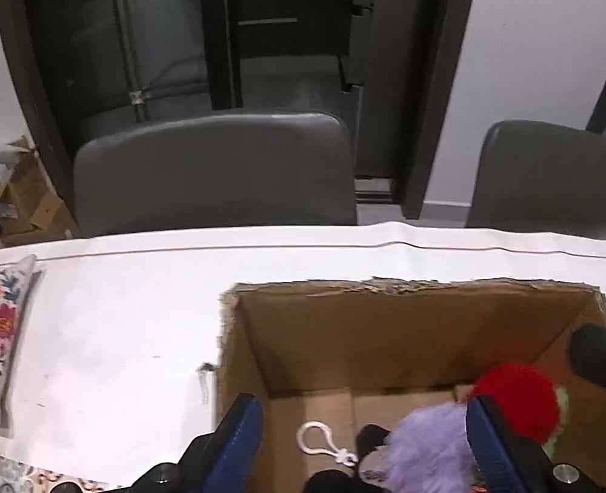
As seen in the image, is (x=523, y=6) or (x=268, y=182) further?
(x=523, y=6)

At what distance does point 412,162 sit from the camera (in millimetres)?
1343

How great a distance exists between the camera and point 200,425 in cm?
28.5

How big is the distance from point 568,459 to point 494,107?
1227 mm

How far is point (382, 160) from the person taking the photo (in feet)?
5.33

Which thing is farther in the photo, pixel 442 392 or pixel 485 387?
pixel 442 392

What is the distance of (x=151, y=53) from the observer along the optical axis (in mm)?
1134

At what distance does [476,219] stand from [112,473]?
522mm

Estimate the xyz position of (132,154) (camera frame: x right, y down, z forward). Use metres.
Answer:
(-0.216, -0.121, 0.426)

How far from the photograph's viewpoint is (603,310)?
176mm

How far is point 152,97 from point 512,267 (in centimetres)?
134.3

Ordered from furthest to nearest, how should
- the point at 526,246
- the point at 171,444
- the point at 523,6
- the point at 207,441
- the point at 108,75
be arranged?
the point at 108,75 → the point at 523,6 → the point at 526,246 → the point at 171,444 → the point at 207,441

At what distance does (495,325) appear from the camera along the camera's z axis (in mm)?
214

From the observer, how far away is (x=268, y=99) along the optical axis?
2.49 metres

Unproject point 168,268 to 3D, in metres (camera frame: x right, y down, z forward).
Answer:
(-0.155, 0.021, 0.409)

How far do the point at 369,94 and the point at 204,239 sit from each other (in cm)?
117.8

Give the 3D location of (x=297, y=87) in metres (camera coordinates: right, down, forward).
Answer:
(-0.075, -1.150, 2.521)

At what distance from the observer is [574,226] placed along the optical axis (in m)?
0.47

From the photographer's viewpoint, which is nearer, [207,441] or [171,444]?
[207,441]

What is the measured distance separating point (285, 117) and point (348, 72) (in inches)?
41.95

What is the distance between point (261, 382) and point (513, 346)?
18.9 centimetres

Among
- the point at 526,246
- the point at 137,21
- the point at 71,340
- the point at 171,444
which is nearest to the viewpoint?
the point at 171,444

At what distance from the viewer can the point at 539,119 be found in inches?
44.07
